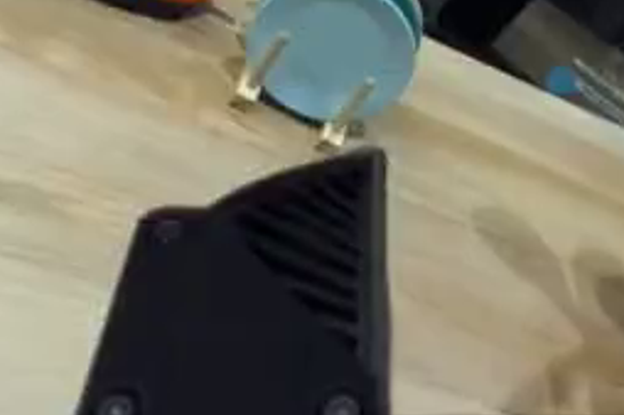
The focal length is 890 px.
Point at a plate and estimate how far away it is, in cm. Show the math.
Location: (350, 33)
Edges: (259, 13), (406, 86)
Size in the image = √((406 − 259)² + (86 − 13)²) = 164 px
Actual size ≈ 11.2 cm
Distance from the camera = focal length × actual size / size in the image = 890 × 11.2 / 164 = 60.8 cm
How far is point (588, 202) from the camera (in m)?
0.756
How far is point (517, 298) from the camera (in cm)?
65.1
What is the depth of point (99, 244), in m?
0.517
